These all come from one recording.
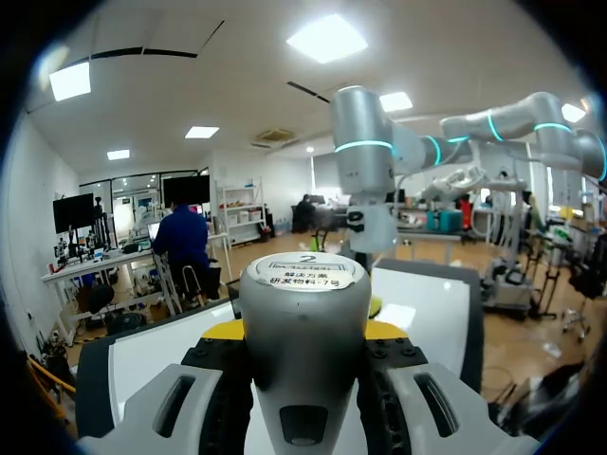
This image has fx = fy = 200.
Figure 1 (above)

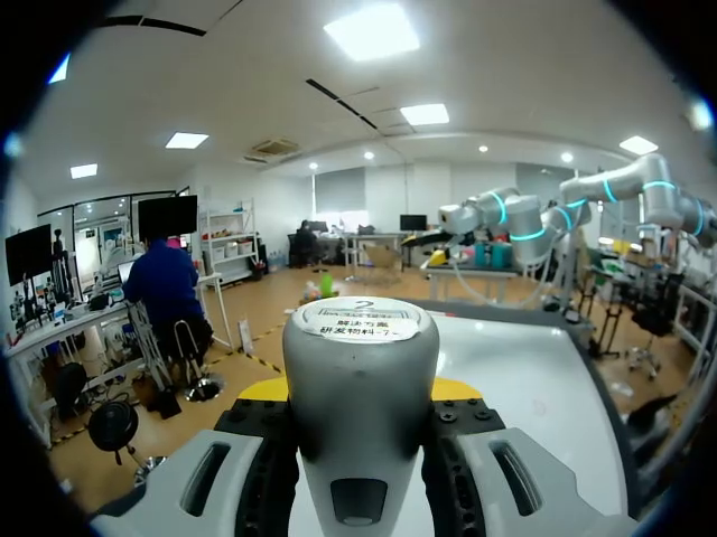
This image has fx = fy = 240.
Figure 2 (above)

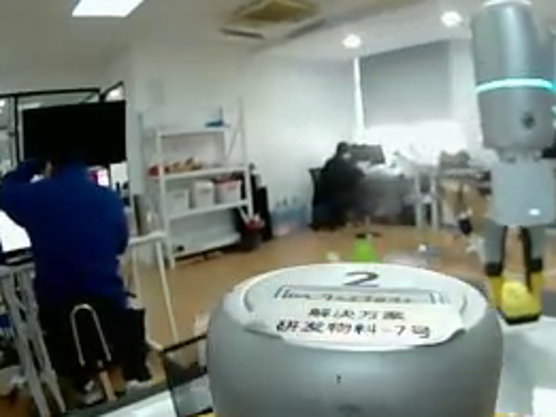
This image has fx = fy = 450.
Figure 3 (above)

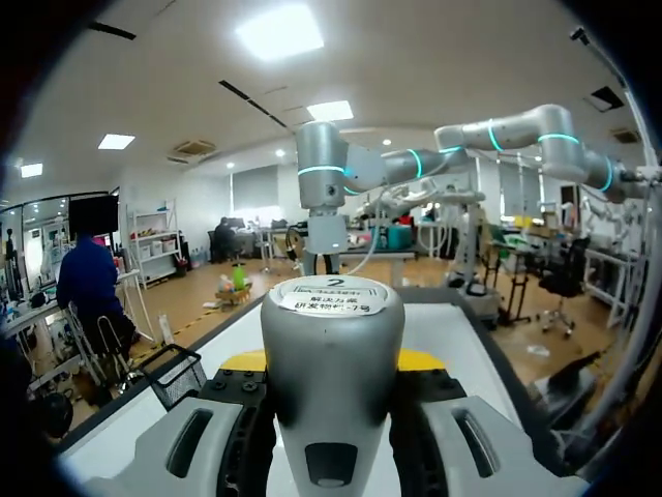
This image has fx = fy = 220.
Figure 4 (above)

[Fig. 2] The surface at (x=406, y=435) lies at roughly 0.070 meters from the camera.
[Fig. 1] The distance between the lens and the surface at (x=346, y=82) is 2.143 meters.
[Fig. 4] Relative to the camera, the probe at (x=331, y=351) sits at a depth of 0.064 meters.
